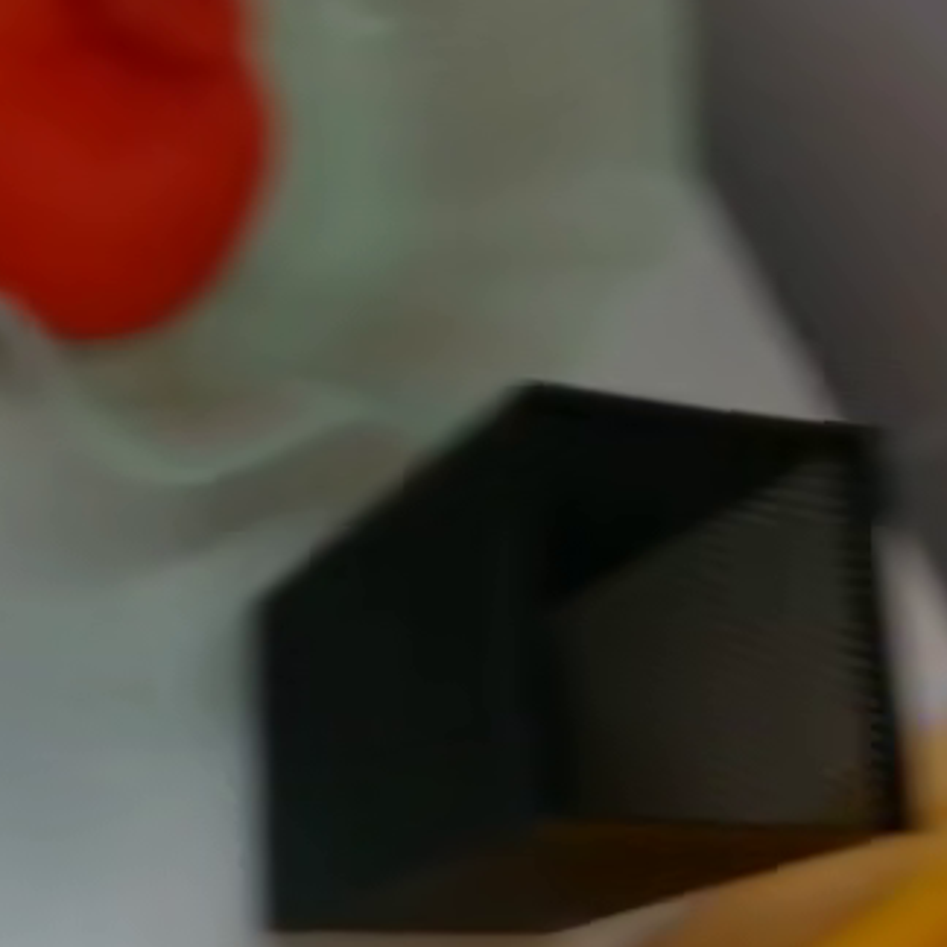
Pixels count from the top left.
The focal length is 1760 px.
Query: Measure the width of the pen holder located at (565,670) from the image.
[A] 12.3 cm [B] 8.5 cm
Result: [A] 12.3 cm
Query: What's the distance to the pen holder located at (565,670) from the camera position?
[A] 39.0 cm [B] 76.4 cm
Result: [A] 39.0 cm
